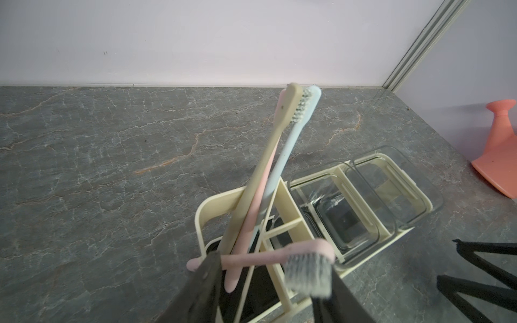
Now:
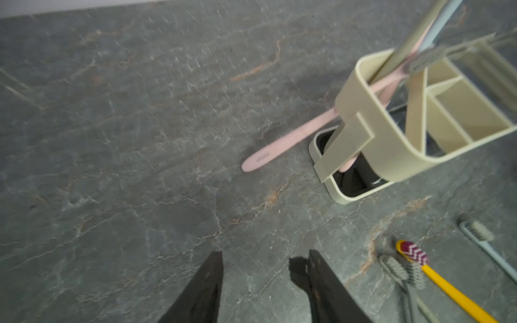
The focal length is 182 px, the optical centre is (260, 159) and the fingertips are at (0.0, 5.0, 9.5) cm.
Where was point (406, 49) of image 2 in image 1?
[253, 188]
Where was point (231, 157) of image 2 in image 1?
[101, 274]
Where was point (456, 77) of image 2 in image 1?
[297, 219]
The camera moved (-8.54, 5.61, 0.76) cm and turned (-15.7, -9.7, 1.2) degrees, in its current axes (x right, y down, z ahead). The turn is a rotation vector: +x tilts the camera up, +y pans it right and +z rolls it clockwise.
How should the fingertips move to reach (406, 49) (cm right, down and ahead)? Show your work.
Same point in image 1: (253, 188)
Lens distortion: small
Corrected for the turn = (253, 188) rotated by (15.7, 9.7, -1.2) degrees = (284, 138)
Disparity in x = 284 − 406 = -122 px
Pixels from centre = 284 − 260 = 24 px
Depth = (focal length × move right − pixels from centre × move ahead) / disparity = (182 × (-8.54) − 24 × 0.76) / (-122) = (-1554.28 − 18.24) / (-122) = -1572.52 / (-122) = 12.9 cm
Right of the camera ≈ 10.3 cm
Down from the camera ≈ -7.3 cm
From the fingertips = (right, down, depth) − fingertips = (10.3, -7.3, 12.9) − (0.0, 5.0, 9.5) = (10.3, -12.3, 3.4) cm
Between the fingers? no
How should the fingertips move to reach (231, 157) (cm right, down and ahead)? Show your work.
Same point in image 1: (101, 274)
Lens distortion: small
Corrected for the turn = (101, 274) rotated by (15.7, 9.7, -1.2) degrees = (164, 207)
Disparity in x = 164 − 231 = -67 px
Pixels from centre = 164 − 260 = -96 px
Depth = (focal length × move right − pixels from centre × move ahead) / disparity = (182 × (-8.54) − (-96) × 0.76) / (-67) = (-1554.28 − (-72.96)) / (-67) = -1481.32 / (-67) = 22.1 cm
Right of the camera = (x − centre x) × depth / focal length = (231 − 260) × 22.1 / 182 = -3.5 cm
Down from the camera = (y − centre y) × depth / focal length = (157 − 159) × 22.1 / 182 = -0.2 cm
From the fingertips = (right, down, depth) − fingertips = (-3.5, -0.2, 22.1) − (0.0, 5.0, 9.5) = (-3.5, -5.2, 12.6) cm
Between the fingers? no
